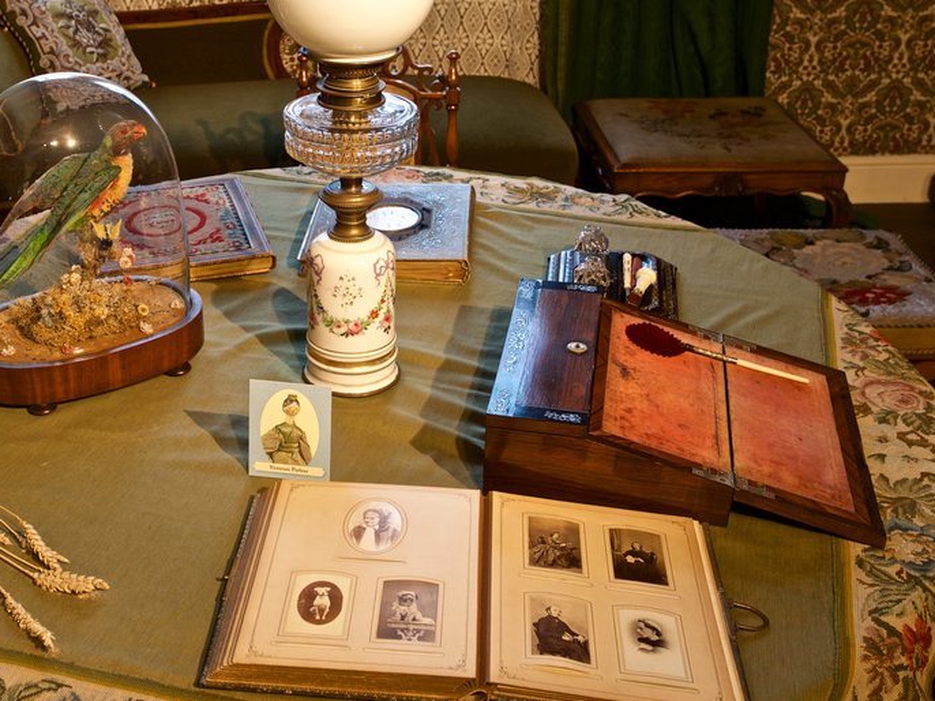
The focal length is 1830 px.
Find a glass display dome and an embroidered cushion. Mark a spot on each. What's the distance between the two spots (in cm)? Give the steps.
Glass display dome: at (70, 244), depth ≈ 193.3 cm
Embroidered cushion: at (64, 26), depth ≈ 346.6 cm
Offset across the image ≈ 55.1 cm
Depth offset = 346.6 - 193.3 = 153.3 cm
Distance = sqrt(offset across the image^2 + depth offset^2) = sqrt(55.1^2 + 153.3^2) = 162.9 cm
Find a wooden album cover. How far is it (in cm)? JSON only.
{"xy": [477, 603], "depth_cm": 155.0}
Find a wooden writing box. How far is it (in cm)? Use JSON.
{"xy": [669, 419], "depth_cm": 167.9}
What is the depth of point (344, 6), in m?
1.676
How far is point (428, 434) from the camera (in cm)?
178.9
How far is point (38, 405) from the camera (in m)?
1.822
